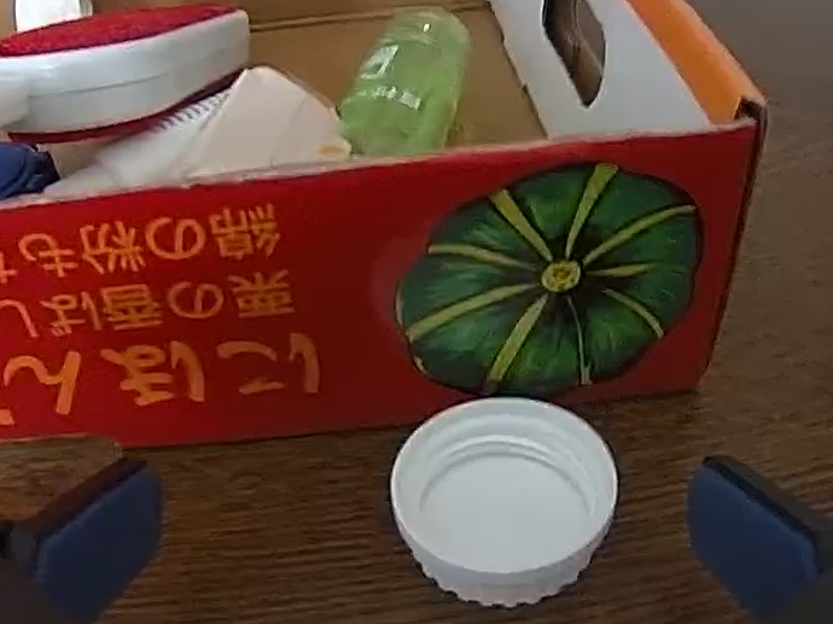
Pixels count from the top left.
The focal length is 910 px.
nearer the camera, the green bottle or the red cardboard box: The red cardboard box
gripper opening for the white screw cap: 0.04 m
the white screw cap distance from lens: 0.16 m
